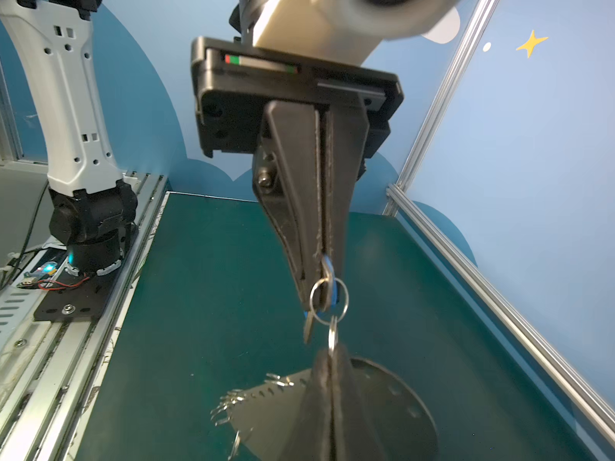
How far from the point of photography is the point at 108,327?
0.39m

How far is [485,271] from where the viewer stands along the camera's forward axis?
63.1cm

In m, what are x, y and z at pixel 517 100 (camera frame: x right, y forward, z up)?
(0.505, 0.569, 0.294)

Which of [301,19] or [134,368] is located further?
[134,368]

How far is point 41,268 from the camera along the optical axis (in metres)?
0.42

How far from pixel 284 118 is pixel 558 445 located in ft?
2.07

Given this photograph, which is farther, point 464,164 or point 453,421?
point 464,164

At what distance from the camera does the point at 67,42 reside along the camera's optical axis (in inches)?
11.15

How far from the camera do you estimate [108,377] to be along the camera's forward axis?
345 mm

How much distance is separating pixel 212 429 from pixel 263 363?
0.09 meters

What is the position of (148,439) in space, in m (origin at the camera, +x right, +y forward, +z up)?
(-0.171, 0.308, -0.211)

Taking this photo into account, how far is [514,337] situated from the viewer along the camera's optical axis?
52.9 cm

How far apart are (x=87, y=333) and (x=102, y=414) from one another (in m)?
0.11

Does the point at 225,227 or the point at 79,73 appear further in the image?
the point at 225,227

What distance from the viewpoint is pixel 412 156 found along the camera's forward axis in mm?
850

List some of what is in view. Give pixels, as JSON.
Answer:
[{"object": "grey keyring plate", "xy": [394, 398]}, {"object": "split ring", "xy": [328, 297]}]

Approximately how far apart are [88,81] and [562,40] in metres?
0.84

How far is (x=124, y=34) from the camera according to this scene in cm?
56.0
